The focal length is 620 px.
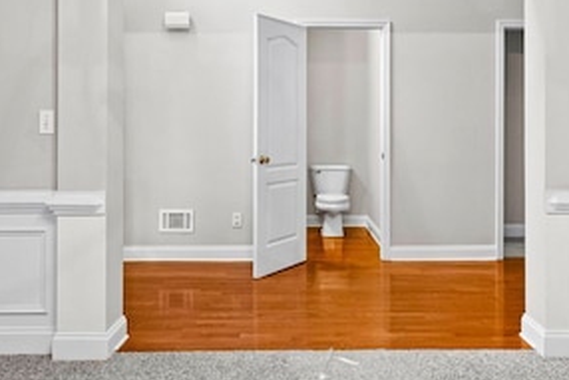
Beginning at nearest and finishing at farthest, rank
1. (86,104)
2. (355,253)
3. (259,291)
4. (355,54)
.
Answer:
(86,104) → (259,291) → (355,253) → (355,54)

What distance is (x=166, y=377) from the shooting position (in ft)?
10.2

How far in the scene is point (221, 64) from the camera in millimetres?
5268

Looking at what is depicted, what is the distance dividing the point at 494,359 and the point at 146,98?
3.46 m

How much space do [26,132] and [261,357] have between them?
1.72 metres

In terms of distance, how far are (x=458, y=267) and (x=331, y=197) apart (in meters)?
1.59

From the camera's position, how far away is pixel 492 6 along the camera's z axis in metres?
5.16

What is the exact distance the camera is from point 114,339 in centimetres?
344

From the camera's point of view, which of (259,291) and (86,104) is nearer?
(86,104)

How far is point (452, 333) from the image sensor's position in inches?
145

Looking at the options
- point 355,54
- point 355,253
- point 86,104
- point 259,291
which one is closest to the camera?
point 86,104

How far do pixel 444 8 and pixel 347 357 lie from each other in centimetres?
322

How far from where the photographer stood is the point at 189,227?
17.7 ft

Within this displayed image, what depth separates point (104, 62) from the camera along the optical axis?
10.6 feet

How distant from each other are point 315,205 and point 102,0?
409 cm

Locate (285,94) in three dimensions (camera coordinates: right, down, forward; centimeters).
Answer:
(1, -81, 515)

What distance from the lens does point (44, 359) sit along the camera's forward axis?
3361 millimetres

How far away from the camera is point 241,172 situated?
537 cm

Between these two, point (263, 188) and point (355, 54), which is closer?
point (263, 188)

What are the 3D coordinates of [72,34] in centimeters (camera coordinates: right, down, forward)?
(-111, -82, 321)

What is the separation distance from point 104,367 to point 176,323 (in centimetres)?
69

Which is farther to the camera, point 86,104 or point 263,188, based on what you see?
point 263,188

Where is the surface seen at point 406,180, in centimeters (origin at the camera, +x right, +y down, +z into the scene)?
(106, -10, 538)
